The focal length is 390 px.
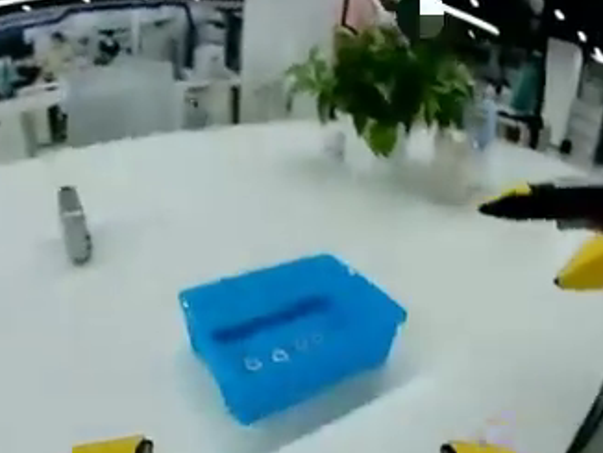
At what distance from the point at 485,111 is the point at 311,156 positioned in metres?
0.428

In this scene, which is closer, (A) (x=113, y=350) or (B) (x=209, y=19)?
(A) (x=113, y=350)

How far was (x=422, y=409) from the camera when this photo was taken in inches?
11.38

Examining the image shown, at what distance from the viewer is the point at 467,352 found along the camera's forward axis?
356mm

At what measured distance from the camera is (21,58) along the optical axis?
3579 mm

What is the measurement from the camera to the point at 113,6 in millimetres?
3880

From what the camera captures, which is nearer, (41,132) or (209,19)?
(41,132)

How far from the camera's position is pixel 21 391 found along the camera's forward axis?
0.829 feet

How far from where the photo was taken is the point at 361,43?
0.734 m

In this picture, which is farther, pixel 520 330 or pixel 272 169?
pixel 272 169

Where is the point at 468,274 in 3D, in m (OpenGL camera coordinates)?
(0.228, -0.063, -0.494)

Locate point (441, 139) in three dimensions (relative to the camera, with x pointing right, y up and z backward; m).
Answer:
(0.261, 0.166, -0.688)

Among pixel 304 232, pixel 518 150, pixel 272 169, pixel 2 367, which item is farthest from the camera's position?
pixel 518 150

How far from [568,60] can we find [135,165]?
630.6 centimetres

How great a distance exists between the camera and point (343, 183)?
772 mm

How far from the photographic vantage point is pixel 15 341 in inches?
11.97

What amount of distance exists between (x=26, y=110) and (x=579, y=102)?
6617mm

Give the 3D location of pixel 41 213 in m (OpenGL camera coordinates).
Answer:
(-0.445, 0.030, -0.564)

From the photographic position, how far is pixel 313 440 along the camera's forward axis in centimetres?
25.8

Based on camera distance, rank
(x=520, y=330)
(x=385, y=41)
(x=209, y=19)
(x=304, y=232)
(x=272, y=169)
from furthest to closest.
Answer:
1. (x=209, y=19)
2. (x=272, y=169)
3. (x=385, y=41)
4. (x=304, y=232)
5. (x=520, y=330)

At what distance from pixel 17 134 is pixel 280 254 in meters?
2.316

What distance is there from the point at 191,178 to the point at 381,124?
385mm

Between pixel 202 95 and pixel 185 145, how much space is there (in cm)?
277.9
